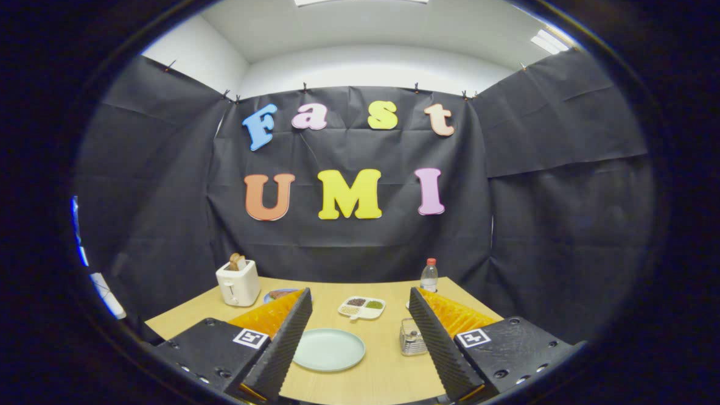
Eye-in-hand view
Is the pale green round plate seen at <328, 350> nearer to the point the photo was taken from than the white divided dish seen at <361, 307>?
yes
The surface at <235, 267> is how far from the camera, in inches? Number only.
23.1
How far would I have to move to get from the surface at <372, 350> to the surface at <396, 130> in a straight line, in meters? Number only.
1.266
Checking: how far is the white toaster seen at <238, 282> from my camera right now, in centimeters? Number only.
53.2
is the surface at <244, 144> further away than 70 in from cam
no
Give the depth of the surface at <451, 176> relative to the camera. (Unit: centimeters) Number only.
110.0
